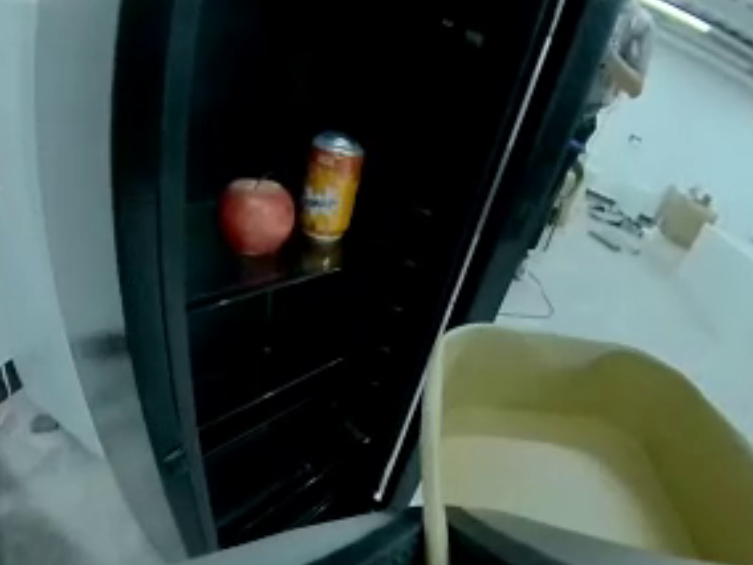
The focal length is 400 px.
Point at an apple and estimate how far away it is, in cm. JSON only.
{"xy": [255, 216], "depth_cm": 36.1}
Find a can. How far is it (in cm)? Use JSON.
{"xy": [335, 187], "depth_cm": 43.4}
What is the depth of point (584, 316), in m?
2.270
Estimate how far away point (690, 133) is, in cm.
445.0
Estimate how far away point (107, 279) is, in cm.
18.5
